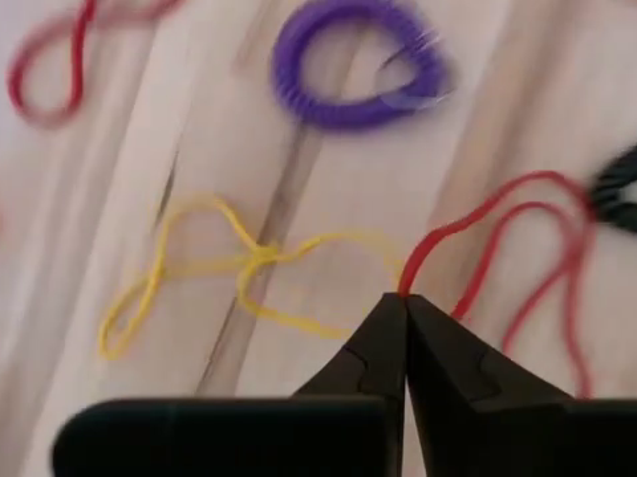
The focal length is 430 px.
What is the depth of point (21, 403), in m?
0.166
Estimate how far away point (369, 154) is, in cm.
14.2
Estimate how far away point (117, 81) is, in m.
0.152
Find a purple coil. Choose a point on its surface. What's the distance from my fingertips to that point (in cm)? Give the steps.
Where the fingertips would meet: pixel (405, 317), depth ≈ 11.0 cm
Purple coil: pixel (352, 114), depth ≈ 13.7 cm
Forward = object depth - fingertip depth = 13.7 - 11.0 = 2.7 cm
Right of the fingertips ≈ -1.4 cm
Down from the fingertips ≈ -6.0 cm
Straight-line distance = √(forward² + right² + down²) = √(2.7² + (-1.4)² + (-6.0)²) = 6.7 cm
